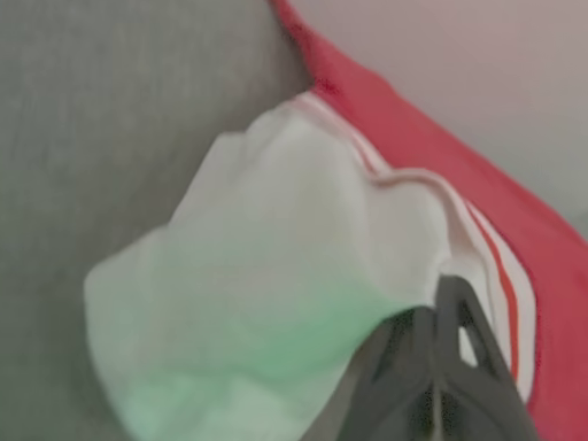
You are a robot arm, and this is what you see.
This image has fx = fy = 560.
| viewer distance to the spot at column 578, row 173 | 56.8 cm |
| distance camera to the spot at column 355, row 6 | 43.6 cm |
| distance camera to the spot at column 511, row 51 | 45.0 cm |
